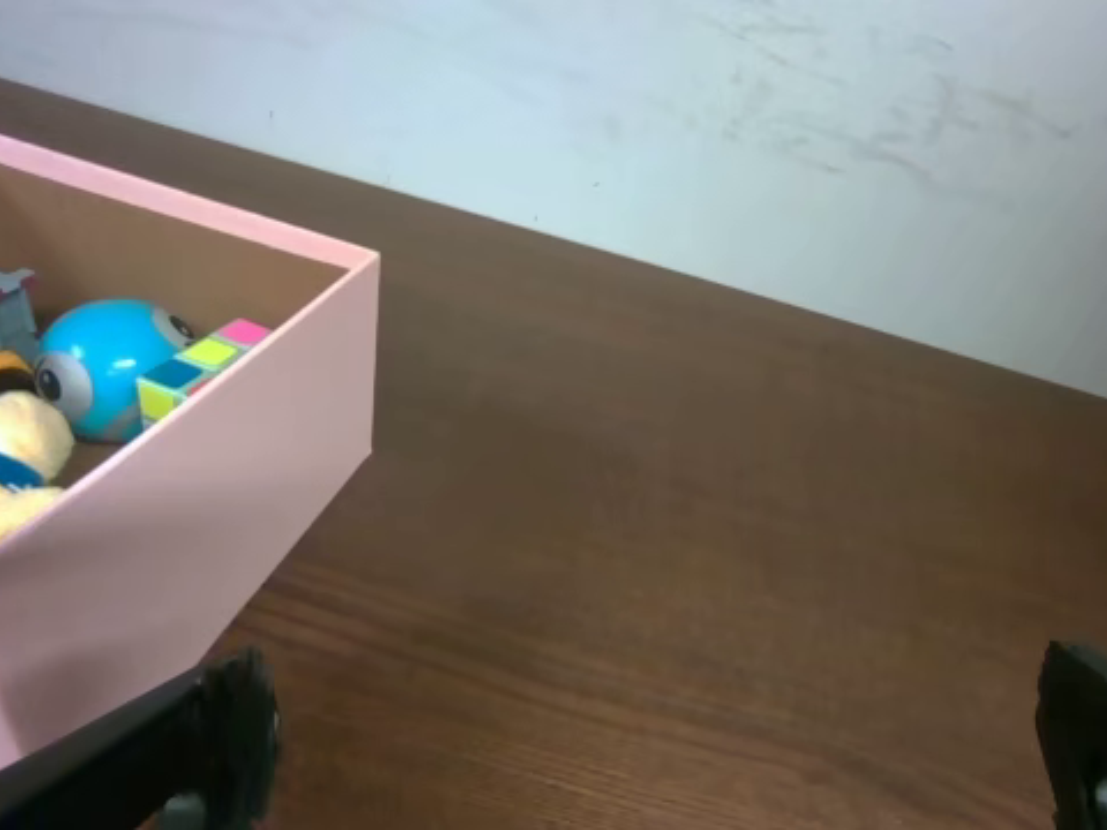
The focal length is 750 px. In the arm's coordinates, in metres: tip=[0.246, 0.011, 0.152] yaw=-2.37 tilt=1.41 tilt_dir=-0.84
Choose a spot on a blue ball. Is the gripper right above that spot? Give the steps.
Blue ball: pixel (104, 365)
Spot straight below the gripper: below the picture
Gap right in the picture ≈ -0.184 m
Gap up in the picture ≈ 0.185 m
Picture right, in the arm's axes = (cos(yaw), sin(yaw)) = (cos(-2.37), sin(-2.37)) = (-0.717, -0.697)
Picture up, in the arm's axes = (-sin(yaw), cos(yaw)) = (0.697, -0.717)
Move = gap right · picture right + gap up · picture up = -0.184 · (-0.717, -0.697) + 0.185 · (0.697, -0.717) = (0.261, -0.004) m
Goal = tip + move = (0.246, 0.011) + (0.261, -0.004) = (0.507, 0.007) m
Distance to move = √(0.261² + (-0.004)²) = 0.261 m
Lined up (within 0.02 m)? 0.261 ≥ 0.02, so no
